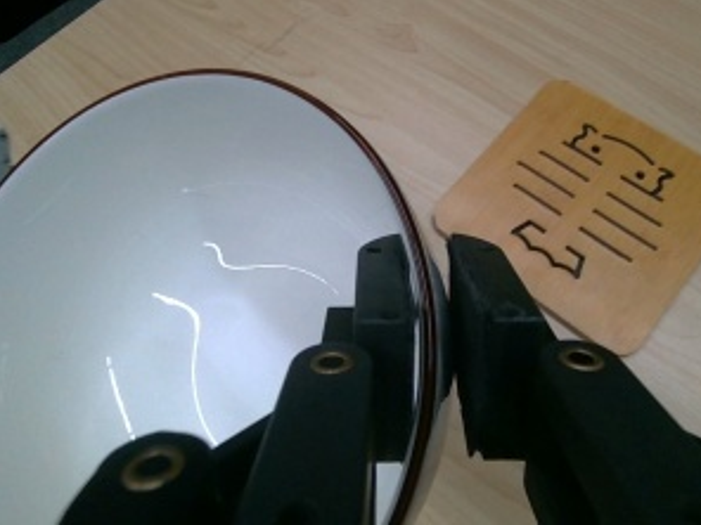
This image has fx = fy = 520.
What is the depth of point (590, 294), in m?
0.290
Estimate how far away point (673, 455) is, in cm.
5.2
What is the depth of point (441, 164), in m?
0.338
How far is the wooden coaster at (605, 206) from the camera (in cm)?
30.8
